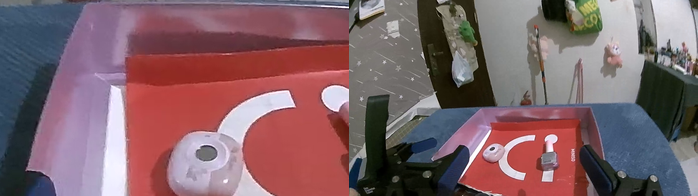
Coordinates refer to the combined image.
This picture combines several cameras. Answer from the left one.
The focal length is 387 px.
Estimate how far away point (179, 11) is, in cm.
30.3
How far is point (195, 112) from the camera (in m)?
0.30
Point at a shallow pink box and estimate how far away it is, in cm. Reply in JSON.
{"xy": [66, 118], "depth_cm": 23.3}
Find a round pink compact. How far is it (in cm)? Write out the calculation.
Location: (206, 166)
Endpoints: (168, 165), (242, 169)
Span in the image = sqrt((242 - 168)^2 + (169 - 165)^2) = 74 px
Actual span ≈ 4.6 cm
Distance = focal length * actual span / span in the image = 387 * 4.6 / 74 = 24.1 cm
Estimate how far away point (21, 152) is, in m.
0.25
